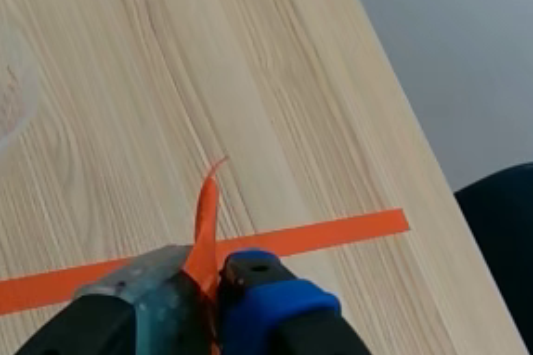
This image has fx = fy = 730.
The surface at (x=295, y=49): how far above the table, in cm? Its height is 0.0 cm.
